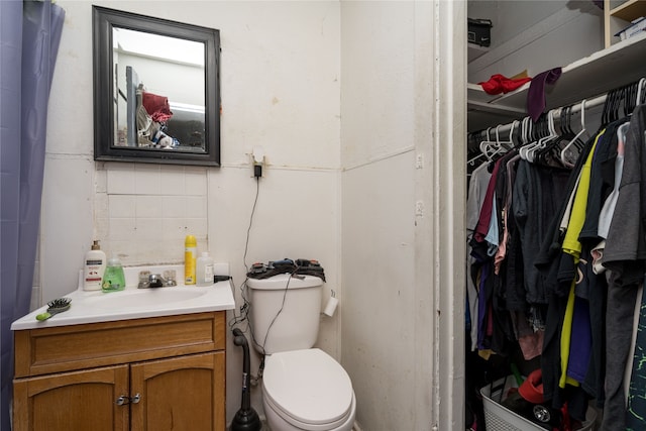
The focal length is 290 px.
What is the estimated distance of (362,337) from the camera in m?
1.47

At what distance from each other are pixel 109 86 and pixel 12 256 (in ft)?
2.62

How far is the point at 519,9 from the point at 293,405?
2.22 metres

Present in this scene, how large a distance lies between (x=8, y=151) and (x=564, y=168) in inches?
80.0

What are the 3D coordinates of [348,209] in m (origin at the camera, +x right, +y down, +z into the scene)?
(0.14, -0.03, 1.63)

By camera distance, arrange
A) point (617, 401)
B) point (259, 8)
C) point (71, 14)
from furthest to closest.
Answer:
point (259, 8)
point (71, 14)
point (617, 401)

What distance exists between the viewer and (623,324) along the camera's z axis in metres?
0.77

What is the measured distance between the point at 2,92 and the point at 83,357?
972 millimetres

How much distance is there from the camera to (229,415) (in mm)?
1503

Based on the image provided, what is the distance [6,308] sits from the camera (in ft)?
3.47

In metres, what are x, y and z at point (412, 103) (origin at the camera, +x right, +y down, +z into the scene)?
(0.34, -0.43, 1.13)

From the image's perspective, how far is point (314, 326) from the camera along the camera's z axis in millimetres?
1475

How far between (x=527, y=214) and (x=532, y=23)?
114 cm

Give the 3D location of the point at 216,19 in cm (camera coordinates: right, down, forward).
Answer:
(-55, -101, 152)

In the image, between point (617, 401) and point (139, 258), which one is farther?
point (139, 258)

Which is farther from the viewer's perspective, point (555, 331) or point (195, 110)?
point (195, 110)

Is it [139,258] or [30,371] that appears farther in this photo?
[139,258]

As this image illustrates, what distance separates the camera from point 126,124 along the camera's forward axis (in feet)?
4.48

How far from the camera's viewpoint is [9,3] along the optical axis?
42.1 inches

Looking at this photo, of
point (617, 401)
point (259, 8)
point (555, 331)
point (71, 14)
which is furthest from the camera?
point (259, 8)

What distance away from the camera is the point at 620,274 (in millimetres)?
770

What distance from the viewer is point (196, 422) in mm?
1042

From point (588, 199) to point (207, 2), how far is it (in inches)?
72.4
